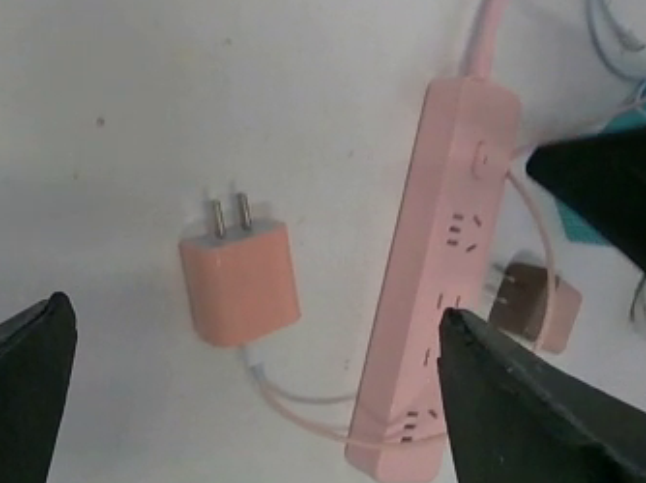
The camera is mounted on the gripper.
Moving forward 0.16m along where it's aimed, does the hand stay short of the plug at 238,269? no
How far are the gripper fingertips from the pink power strip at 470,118? No need to be exact. 0.24m
Operator check: the plug at 238,269 left or right of TCP? left
